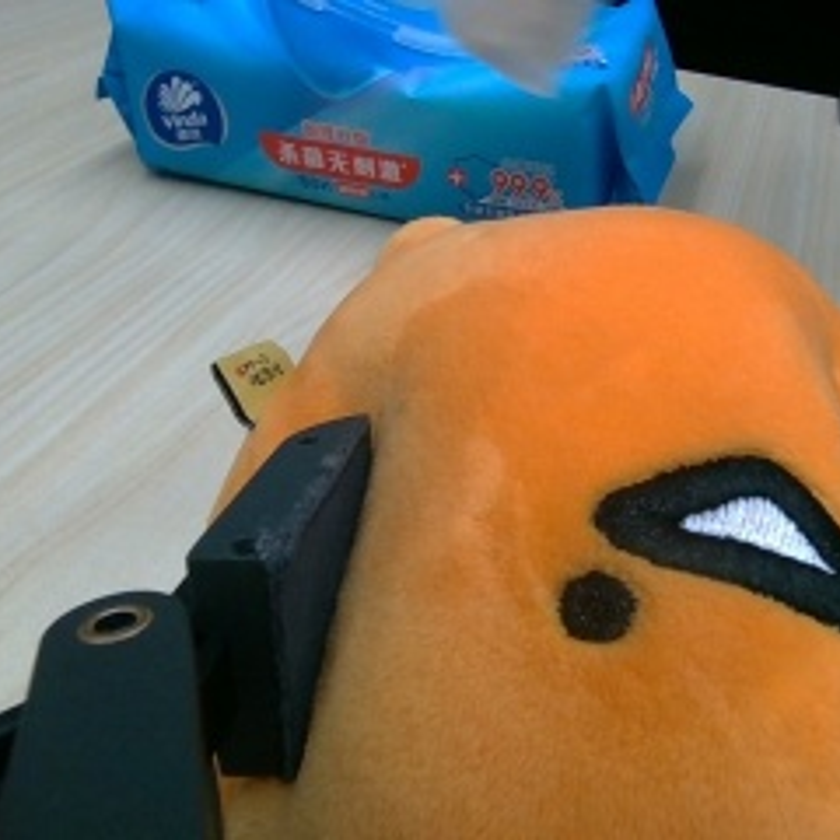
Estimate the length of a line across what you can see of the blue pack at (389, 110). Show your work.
Real size ~ 22.5 cm
Opposite edges: (117, 110), (687, 110)
Size in the image = 687 - 117 = 570 px
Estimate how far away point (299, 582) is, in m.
0.071
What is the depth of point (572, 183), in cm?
25.5
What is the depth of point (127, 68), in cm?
27.1
